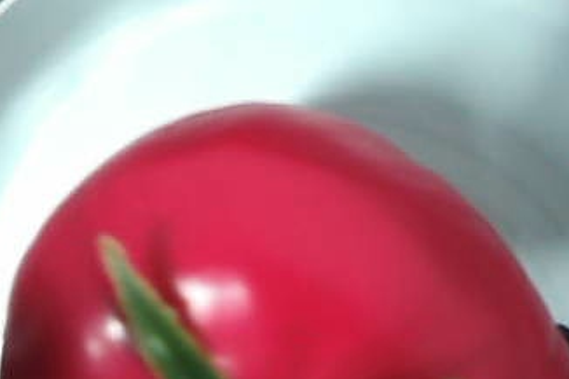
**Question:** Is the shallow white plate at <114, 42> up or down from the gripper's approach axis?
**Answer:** To aim directly at the shallow white plate at <114, 42>, the end effector must shift, in its own frame, up.

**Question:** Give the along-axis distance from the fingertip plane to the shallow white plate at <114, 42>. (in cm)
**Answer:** Approximately 4.7 centimetres.

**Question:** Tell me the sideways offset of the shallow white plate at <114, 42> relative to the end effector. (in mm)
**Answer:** For the shallow white plate at <114, 42>: 28 millimetres left.

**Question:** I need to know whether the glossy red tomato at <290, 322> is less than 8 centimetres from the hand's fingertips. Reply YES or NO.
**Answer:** YES.

